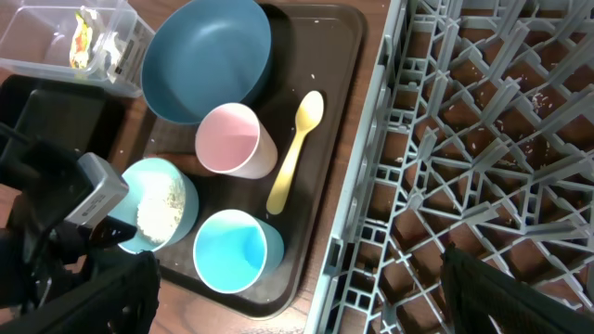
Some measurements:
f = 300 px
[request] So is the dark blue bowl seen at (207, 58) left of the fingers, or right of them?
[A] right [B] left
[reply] B
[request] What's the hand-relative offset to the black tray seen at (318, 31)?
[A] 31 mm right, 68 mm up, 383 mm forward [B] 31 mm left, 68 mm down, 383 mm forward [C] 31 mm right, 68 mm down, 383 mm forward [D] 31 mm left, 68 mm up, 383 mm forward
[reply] A
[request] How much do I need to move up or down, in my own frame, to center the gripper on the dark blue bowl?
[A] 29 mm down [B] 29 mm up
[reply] B
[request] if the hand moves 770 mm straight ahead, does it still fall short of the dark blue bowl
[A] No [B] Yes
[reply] A
